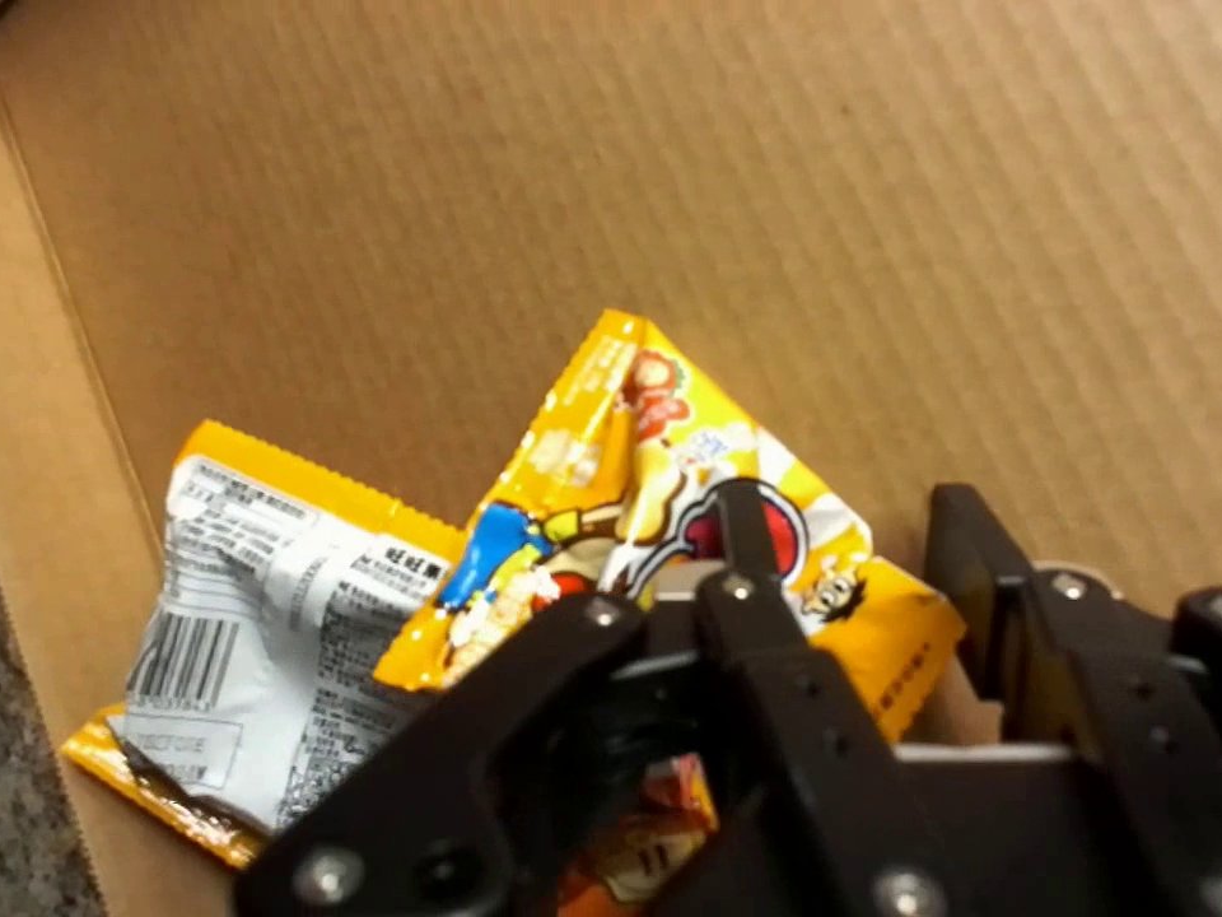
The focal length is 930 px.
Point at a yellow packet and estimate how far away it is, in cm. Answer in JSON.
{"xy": [308, 562], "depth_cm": 20.7}
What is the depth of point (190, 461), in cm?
22.9
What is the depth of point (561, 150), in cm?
21.3
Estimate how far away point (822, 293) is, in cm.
19.1
